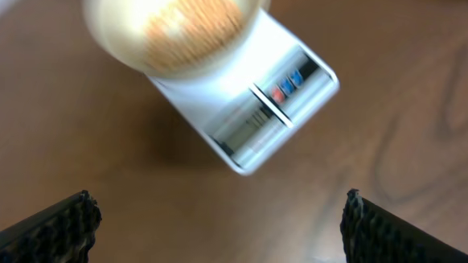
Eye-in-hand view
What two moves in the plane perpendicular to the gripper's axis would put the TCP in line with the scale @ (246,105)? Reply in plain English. Shift 2.7 centimetres right and 4.2 centimetres down.
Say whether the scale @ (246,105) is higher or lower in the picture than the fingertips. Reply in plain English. The scale @ (246,105) is higher in the picture.
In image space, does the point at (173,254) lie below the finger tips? Yes.
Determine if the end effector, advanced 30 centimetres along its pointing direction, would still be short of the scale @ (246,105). no
